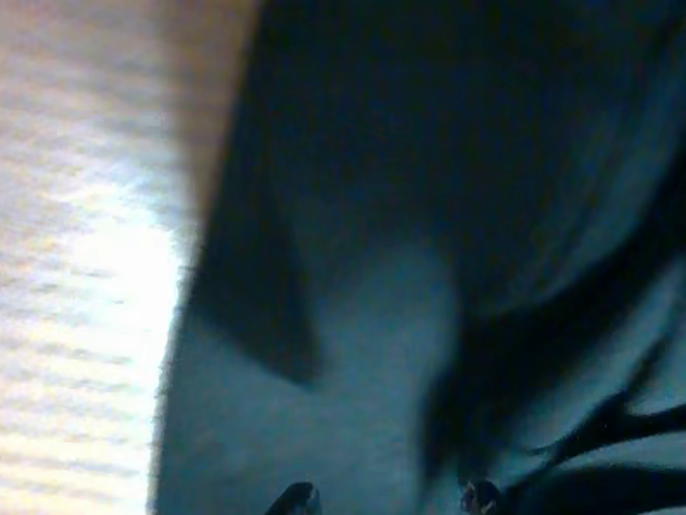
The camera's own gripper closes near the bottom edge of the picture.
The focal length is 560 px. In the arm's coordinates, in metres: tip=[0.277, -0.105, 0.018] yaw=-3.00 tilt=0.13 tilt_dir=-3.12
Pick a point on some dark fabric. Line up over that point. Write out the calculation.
Dark fabric: pixel (567, 286)
Going straight down, the gripper lands at: (373, 413)
Gap right in the picture: about 0.035 m
Gap up in the picture: about 0.031 m
Picture right, in the arm's axes = (cos(yaw), sin(yaw)) = (cos(-3.00), sin(-3.00)) = (-0.990, -0.141)
Picture up, in the arm's axes = (-sin(yaw), cos(yaw)) = (0.141, -0.990)
Move = gap right * picture right + gap up * picture up = 0.035 * (-0.990, -0.141) + 0.031 * (0.141, -0.990) = (-0.030, -0.036) m
New position = tip + move = (0.277, -0.105) + (-0.030, -0.036) = (0.247, -0.141) m
Distance to move = sqrt((-0.030)^2 + (-0.036)^2) = 0.047 m
Lined up before moving (within 0.02 m)? 0.047 >= 0.02, so no
